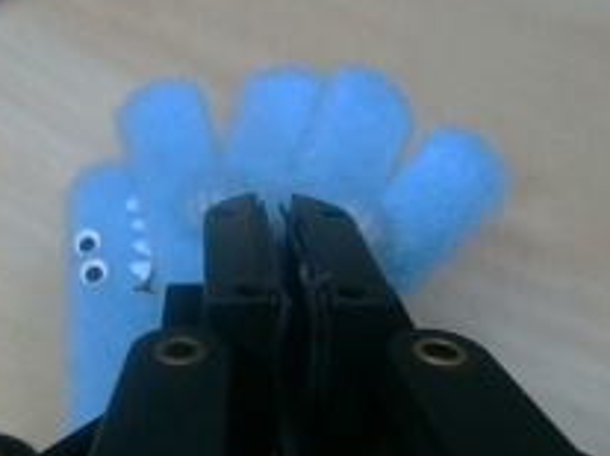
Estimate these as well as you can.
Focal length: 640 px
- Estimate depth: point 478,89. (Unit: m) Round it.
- about 0.20 m
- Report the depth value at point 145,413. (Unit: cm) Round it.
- about 6 cm
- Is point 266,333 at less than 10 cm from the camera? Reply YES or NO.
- YES
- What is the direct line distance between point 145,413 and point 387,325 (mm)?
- about 32 mm
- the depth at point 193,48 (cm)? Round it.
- about 20 cm
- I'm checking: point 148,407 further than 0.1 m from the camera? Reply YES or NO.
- NO
